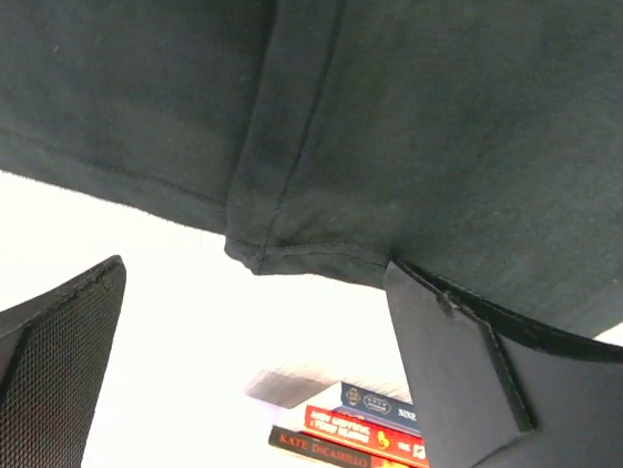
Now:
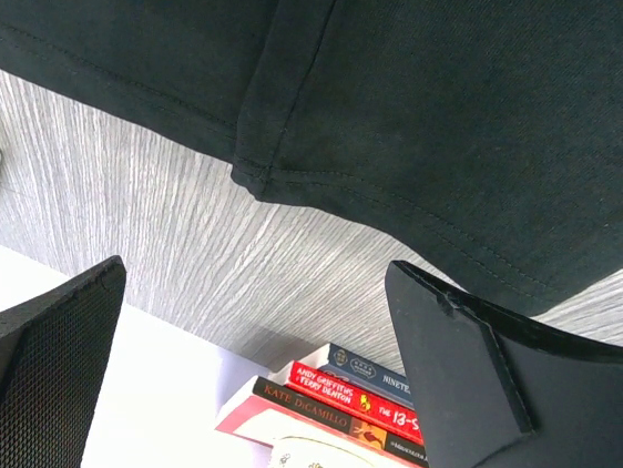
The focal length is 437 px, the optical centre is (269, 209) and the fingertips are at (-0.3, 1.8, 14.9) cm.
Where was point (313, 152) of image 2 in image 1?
[307, 226]
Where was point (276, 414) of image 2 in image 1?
[294, 459]
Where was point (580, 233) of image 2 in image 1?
[589, 288]
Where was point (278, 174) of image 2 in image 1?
[274, 251]
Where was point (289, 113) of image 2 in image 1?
[280, 198]
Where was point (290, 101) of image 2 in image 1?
[280, 188]
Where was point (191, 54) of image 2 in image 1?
[171, 140]
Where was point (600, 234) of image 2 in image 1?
[609, 289]
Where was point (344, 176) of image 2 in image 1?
[341, 244]
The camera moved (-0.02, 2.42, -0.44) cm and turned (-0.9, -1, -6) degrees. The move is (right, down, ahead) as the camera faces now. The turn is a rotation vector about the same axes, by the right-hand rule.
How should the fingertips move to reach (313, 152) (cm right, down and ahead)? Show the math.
Match in image 1: (307, 226)
Lens distortion: small
Corrected for the turn = (307, 226) rotated by (0.9, 1, 6) degrees = (313, 223)
Parallax in y = 223 - 152 = 71 px
Pixels from centre = 223 - 209 = 14 px
Depth = (focal length * move down - pixels from centre * move ahead) / parallax = (437 * 2.42 - 14 * (-0.44)) / 71 = (1057.54 - (-6.16)) / 71 = 1063.7 / 71 = 15.0 cm
Right of the camera = (x - centre x) * depth / focal length = (313 - 269) * 15.0 / 437 = 1.5 cm
Down from the camera = (y - centre y) * depth / focal length = (152 - 209) * 15.0 / 437 = -2.0 cm
From the fingertips = (right, down, depth) - fingertips = (1.5, -2.0, 15.0) - (-0.3, 1.8, 14.9) = (1.8, -3.8, 0.1) cm
Between the fingers? no
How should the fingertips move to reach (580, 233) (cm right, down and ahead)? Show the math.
Match in image 1: (589, 288)
Lens distortion: small
Corrected for the turn = (589, 288) rotated by (0.9, 1, 6) degrees = (590, 316)
Parallax in y = 316 - 233 = 83 px
Pixels from centre = 316 - 209 = 107 px
Depth = (focal length * move down - pixels from centre * move ahead) / parallax = (437 * 2.42 - 107 * (-0.44)) / 83 = (1057.54 - (-47.08)) / 83 = 1104.62 / 83 = 13.3 cm
Right of the camera ~ 9.6 cm
Down from the camera ~ 0.7 cm
From the fingertips = (right, down, depth) - fingertips = (9.6, 0.7, 13.3) - (-0.3, 1.8, 14.9) = (9.9, -1.1, -1.6) cm
Between the fingers? no
